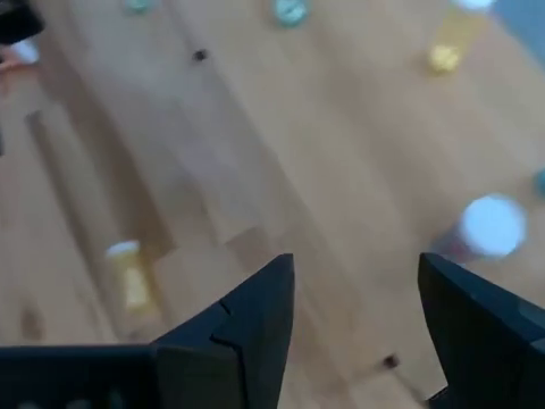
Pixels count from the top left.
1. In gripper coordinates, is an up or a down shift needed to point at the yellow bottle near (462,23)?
up
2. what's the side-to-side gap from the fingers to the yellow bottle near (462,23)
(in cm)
6.9 right
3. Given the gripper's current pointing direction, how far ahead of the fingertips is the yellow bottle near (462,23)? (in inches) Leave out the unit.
5.7
